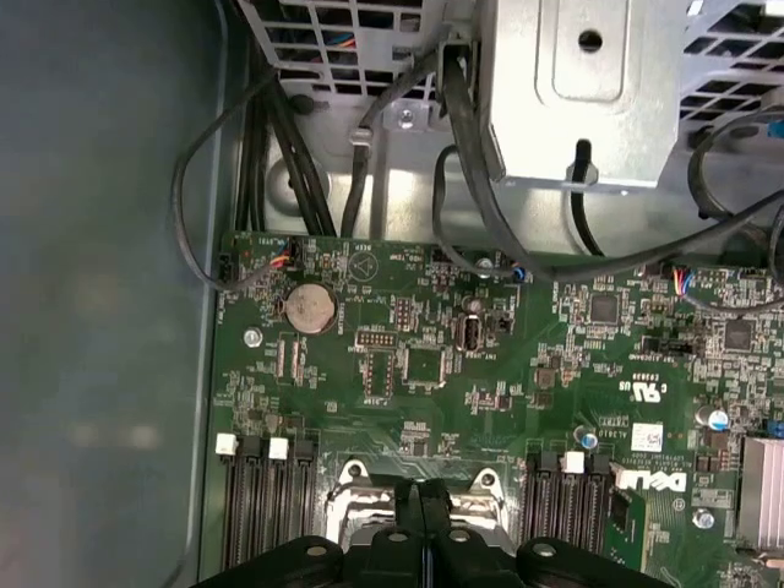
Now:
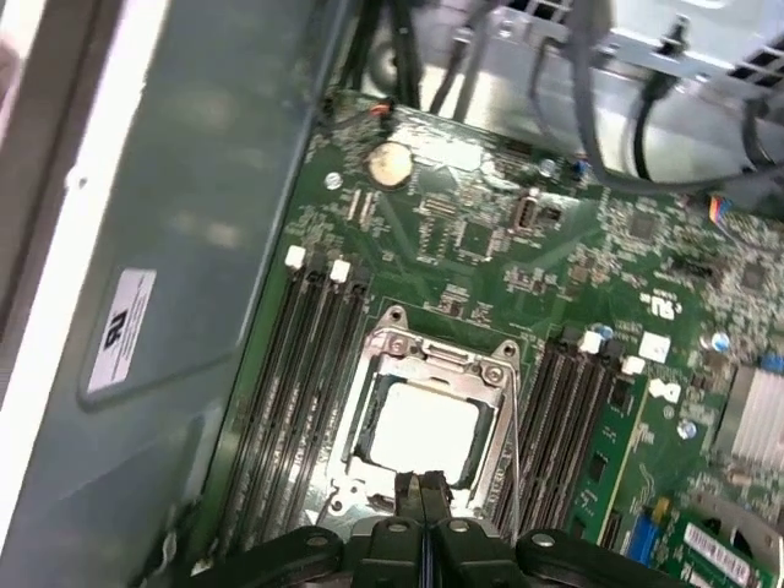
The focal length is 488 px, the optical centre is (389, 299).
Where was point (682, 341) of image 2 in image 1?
[676, 424]
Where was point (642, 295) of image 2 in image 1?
[621, 384]
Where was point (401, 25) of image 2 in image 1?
[290, 143]
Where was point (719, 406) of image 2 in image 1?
[733, 485]
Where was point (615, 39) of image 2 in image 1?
[510, 179]
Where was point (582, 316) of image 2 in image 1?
[560, 423]
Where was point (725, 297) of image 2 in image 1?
[713, 364]
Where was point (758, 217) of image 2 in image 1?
[730, 268]
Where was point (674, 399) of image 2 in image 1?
[681, 489]
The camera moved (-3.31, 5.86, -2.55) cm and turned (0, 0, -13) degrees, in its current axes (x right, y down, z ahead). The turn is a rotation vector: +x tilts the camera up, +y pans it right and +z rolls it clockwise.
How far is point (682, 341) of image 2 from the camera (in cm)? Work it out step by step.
In image 1: (676, 424)
Lens distortion: small
Corrected for the turn = (676, 424) rotated by (0, 0, 13) degrees = (641, 485)
Shift in y = 485 - 341 = 144 px
Pixels from centre = 485 - 299 = 186 px
Depth = (focal length * move down - pixels from centre * move ahead) / shift = (488 * 5.86 - 186 * (-2.55)) / 144 = (2859.68 - (-474.3)) / 144 = 3333.98 / 144 = 23.2 cm
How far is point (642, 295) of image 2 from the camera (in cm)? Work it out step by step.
In image 1: (621, 384)
Lens distortion: small
Corrected for the turn = (621, 384) rotated by (0, 0, 13) degrees = (596, 434)
Shift in y = 434 - 295 = 139 px
Pixels from centre = 434 - 299 = 135 px
Depth = (focal length * move down - pixels from centre * move ahead) / shift = (488 * 5.86 - 135 * (-2.55)) / 139 = (2859.68 - (-344.25)) / 139 = 3203.93 / 139 = 23.0 cm
